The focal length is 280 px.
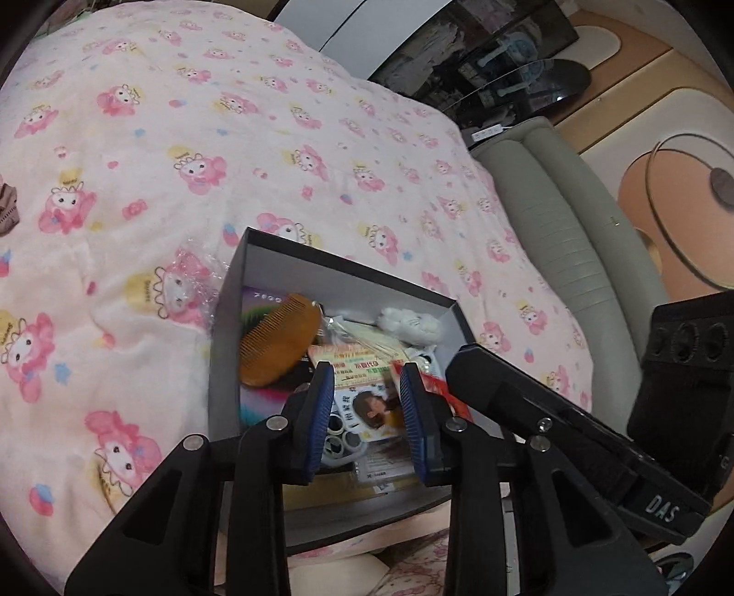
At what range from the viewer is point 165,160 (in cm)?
28.2

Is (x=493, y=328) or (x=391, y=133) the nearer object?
(x=493, y=328)

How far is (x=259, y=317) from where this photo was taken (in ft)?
0.860

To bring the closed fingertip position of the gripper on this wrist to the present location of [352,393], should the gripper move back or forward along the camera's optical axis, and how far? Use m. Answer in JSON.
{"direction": "forward", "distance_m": 0.112}

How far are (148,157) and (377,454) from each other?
45.8 centimetres

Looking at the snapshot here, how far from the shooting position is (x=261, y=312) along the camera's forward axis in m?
0.267

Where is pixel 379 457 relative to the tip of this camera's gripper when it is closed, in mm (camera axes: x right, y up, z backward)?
(15, -113, -105)

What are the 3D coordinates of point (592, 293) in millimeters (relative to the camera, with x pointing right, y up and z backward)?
(773, 22, -720)

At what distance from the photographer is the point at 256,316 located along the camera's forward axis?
261 millimetres

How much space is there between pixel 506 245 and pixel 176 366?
0.833m

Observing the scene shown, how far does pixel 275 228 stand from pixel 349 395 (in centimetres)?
24.6

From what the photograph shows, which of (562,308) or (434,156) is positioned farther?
(434,156)

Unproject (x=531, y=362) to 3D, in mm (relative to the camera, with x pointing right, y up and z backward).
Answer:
(375, -140, -538)

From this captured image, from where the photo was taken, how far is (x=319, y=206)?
43.9 centimetres

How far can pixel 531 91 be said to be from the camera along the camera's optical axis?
55.04 inches

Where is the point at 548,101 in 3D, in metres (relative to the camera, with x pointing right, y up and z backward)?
(1.436, 1.541, -1.416)

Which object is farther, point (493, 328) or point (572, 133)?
point (572, 133)

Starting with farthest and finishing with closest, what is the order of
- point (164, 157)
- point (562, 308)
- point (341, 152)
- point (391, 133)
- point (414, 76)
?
point (414, 76) → point (391, 133) → point (562, 308) → point (341, 152) → point (164, 157)

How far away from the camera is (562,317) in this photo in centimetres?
63.2

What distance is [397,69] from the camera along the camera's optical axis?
1.430 meters

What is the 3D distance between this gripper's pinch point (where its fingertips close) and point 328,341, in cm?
16.2

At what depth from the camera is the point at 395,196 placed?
2.026 feet

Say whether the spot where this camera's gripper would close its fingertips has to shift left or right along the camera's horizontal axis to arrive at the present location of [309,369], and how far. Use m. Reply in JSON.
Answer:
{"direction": "left", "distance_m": 0.051}

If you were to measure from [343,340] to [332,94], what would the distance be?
752mm

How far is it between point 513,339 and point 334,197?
48.5cm

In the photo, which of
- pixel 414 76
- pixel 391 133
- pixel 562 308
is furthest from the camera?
pixel 414 76

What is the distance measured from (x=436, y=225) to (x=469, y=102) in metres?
1.688
